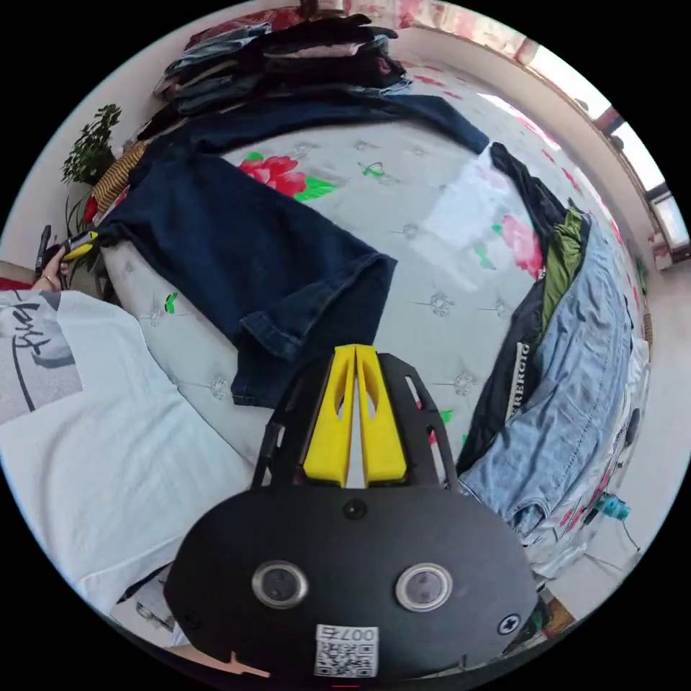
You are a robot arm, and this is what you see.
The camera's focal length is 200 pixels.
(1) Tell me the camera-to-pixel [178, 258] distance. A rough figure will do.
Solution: about 215 millimetres
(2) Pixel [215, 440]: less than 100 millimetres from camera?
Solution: no
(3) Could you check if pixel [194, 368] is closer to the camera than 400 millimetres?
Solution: yes
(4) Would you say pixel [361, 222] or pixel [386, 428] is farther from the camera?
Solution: pixel [361, 222]
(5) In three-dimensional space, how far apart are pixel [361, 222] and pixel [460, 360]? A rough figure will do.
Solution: about 231 millimetres
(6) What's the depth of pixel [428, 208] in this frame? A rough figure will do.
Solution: about 247 millimetres
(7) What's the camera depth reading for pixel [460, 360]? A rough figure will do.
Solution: about 247 millimetres
